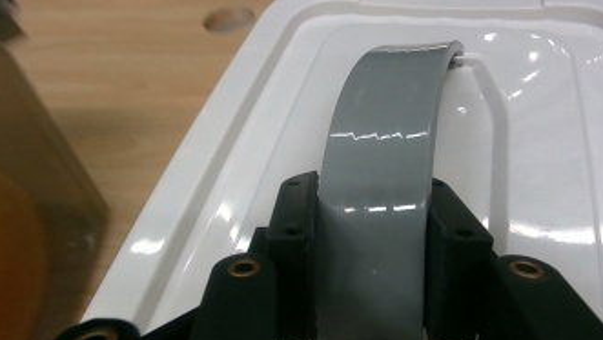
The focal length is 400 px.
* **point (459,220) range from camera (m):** 0.08
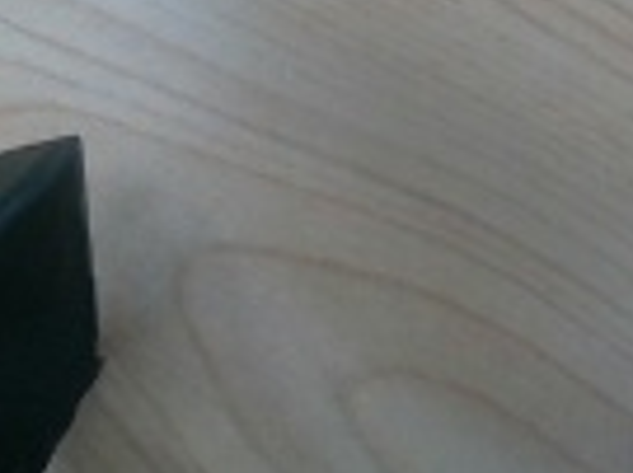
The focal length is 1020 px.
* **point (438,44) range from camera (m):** 0.12
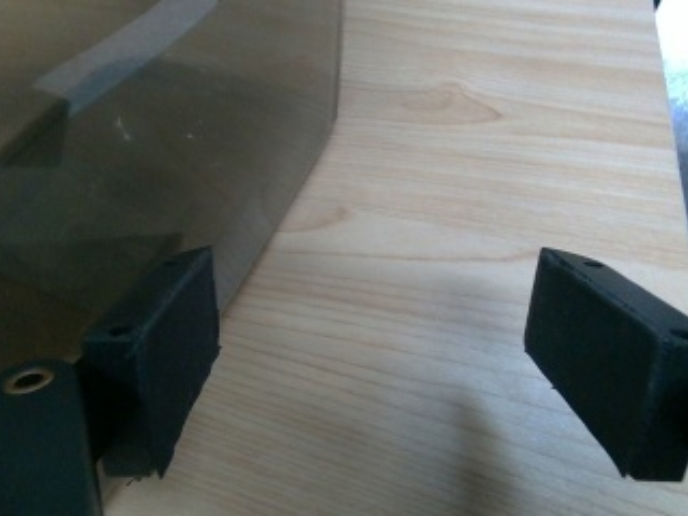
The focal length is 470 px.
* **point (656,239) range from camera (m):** 0.15
